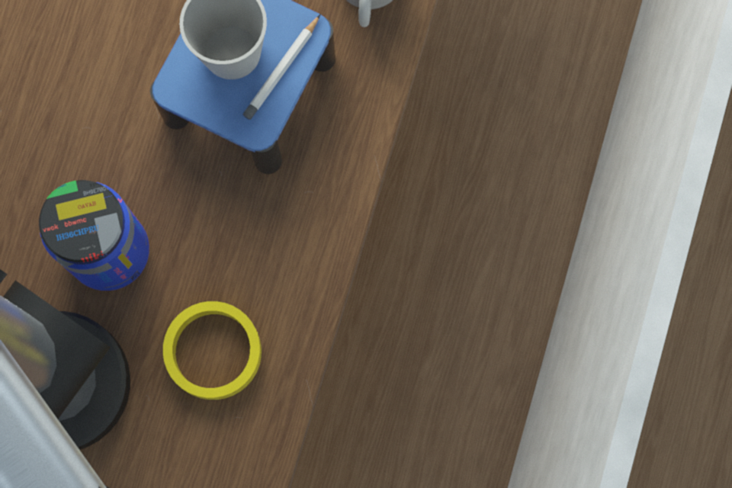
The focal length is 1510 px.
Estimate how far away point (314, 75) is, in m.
1.543
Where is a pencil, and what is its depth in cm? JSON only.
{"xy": [280, 69], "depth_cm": 144.1}
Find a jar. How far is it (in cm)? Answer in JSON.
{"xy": [94, 235], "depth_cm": 136.3}
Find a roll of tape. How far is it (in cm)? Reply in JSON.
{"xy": [192, 316], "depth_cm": 147.4}
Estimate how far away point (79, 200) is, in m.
1.370
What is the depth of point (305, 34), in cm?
144.8
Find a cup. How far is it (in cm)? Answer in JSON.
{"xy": [225, 34], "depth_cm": 145.4}
